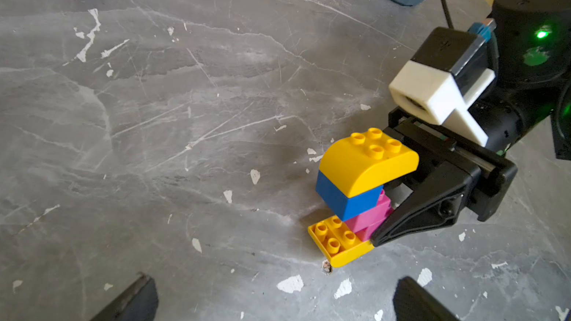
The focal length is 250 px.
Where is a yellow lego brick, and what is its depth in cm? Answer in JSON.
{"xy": [366, 160], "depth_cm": 15.8}
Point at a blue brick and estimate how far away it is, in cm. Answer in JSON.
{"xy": [346, 207], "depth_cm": 16.1}
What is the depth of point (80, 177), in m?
0.184
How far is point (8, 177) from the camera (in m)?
0.170
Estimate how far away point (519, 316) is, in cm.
25.8
